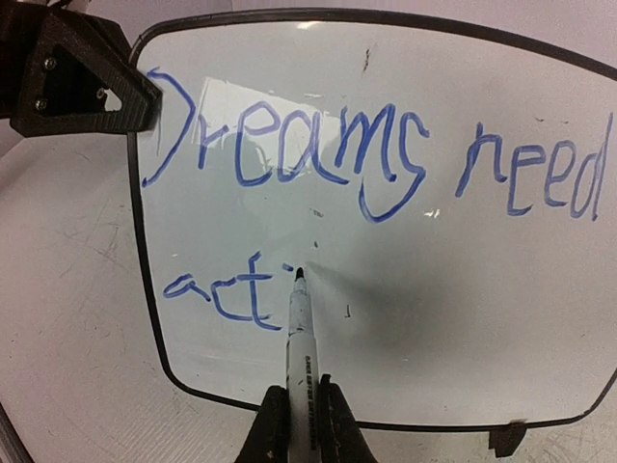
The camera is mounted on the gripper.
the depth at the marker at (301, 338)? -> Along the camera's viewing axis, the marker at (301, 338) is 104 millimeters out.
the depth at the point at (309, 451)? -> Along the camera's viewing axis, the point at (309, 451) is 69 millimeters out.
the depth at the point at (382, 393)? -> Along the camera's viewing axis, the point at (382, 393) is 161 millimeters out.
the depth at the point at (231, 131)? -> Along the camera's viewing axis, the point at (231, 131) is 128 millimeters out.
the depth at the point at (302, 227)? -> Along the camera's viewing axis, the point at (302, 227) is 137 millimeters out.
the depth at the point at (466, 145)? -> Along the camera's viewing axis, the point at (466, 145) is 113 millimeters out.
